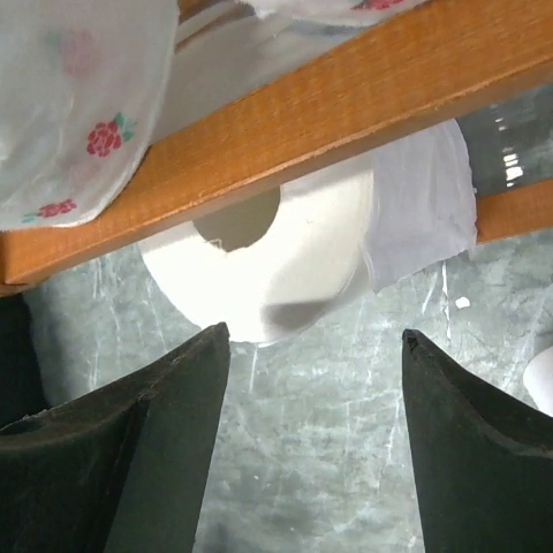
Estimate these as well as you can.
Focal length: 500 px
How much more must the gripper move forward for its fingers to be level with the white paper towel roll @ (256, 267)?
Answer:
The approach-axis offset between the TCP and the white paper towel roll @ (256, 267) is 0.9 in.
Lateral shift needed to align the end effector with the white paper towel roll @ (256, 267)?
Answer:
The lateral shift required before the jaws line up with the white paper towel roll @ (256, 267) is 0.7 in to the left.
